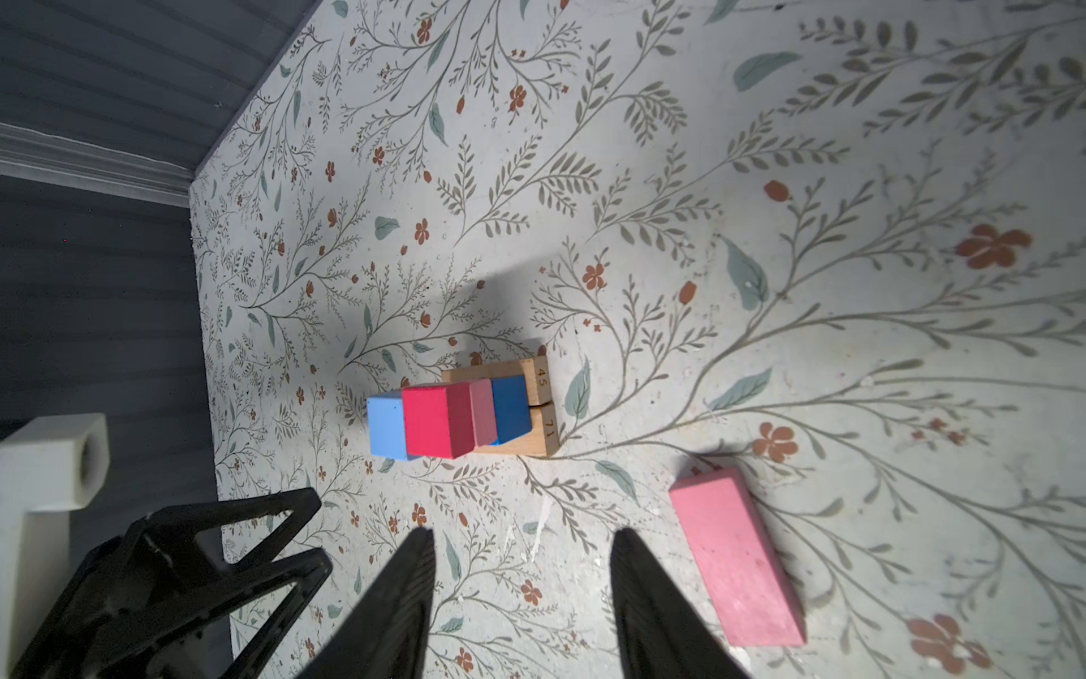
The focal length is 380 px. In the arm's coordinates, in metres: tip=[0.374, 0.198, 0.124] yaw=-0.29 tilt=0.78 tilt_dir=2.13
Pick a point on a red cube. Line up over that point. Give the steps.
Red cube: at (431, 420)
Spot straight below the gripper: (657, 444)
Gap right in the picture ≈ -0.076 m
Gap up in the picture ≈ 0.015 m
Picture right, in the arm's axes = (cos(yaw), sin(yaw)) = (cos(-0.29), sin(-0.29)) = (0.958, -0.286)
Picture up, in the arm's axes = (-sin(yaw), cos(yaw)) = (0.286, 0.958)
Move = gap right × picture right + gap up × picture up = -0.076 × (0.958, -0.286) + 0.015 × (0.286, 0.958) = (-0.069, 0.036) m
Goal = tip + move = (0.374, 0.198) + (-0.069, 0.036) = (0.305, 0.234) m
Distance to move = √((-0.069)² + 0.036²) = 0.078 m
Lined up already (within 0.02 m)? 0.078 ≥ 0.02, so no
